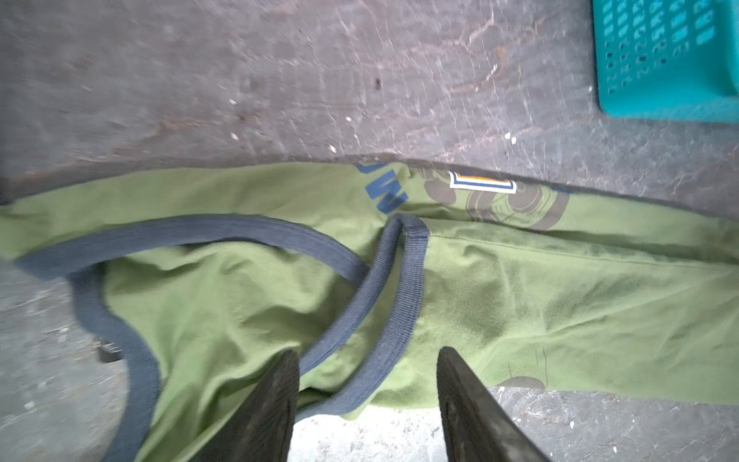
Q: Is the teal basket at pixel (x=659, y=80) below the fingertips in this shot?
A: no
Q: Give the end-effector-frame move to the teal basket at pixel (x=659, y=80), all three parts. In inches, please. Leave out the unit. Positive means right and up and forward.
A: (+9.2, +3.6, +6.6)
